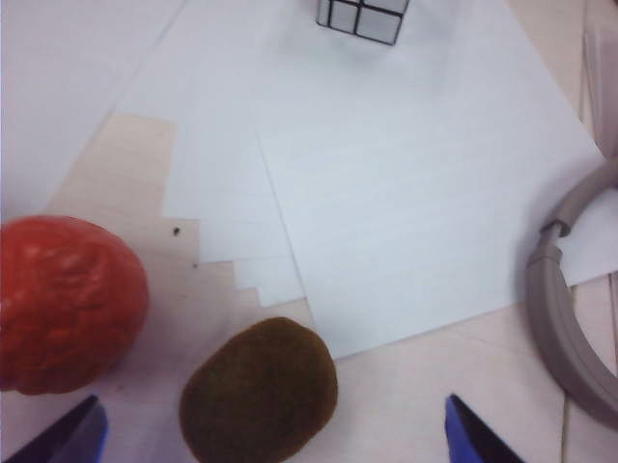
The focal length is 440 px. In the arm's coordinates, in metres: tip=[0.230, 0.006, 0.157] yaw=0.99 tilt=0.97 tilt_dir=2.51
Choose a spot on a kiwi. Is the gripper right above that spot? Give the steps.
Kiwi: at (259, 391)
Where the gripper would land: (276, 410)
Offset right in the picture ≈ -0.007 m
Offset up in the picture ≈ 0.007 m
Picture right, in the arm's axes = (cos(yaw), sin(yaw)) = (cos(0.99), sin(0.99)) = (0.549, 0.836)
Picture up, in the arm's axes = (-sin(yaw), cos(yaw)) = (-0.836, 0.549)
Move = offset right × picture right + offset up × picture up = -0.007 × (0.549, 0.836) + 0.007 × (-0.836, 0.549) = (-0.010, -0.002) m
New position = tip + move = (0.230, 0.006) + (-0.010, -0.002) = (0.220, 0.004) m
Distance to move = √((-0.010)² + (-0.002)²) = 0.010 m
Lined up (within 0.02 m)? 0.010 < 0.02, so yes
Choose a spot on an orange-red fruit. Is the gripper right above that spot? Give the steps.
Orange-red fruit: at (68, 304)
Where the gripper would land: (276, 410)
Offset right in the picture ≈ -0.079 m
Offset up in the picture ≈ 0.034 m
Picture right, in the arm's axes = (cos(yaw), sin(yaw)) = (cos(0.99), sin(0.99)) = (0.549, 0.836)
Picture up, in the arm's axes = (-sin(yaw), cos(yaw)) = (-0.836, 0.549)
Move = offset right × picture right + offset up × picture up = -0.079 × (0.549, 0.836) + 0.034 × (-0.836, 0.549) = (-0.072, -0.047) m
New position = tip + move = (0.230, 0.006) + (-0.072, -0.047) = (0.158, -0.041) m
Distance to move = √((-0.072)² + (-0.047)²) = 0.086 m
Lined up (within 0.02 m)? 0.086 ≥ 0.02, so no
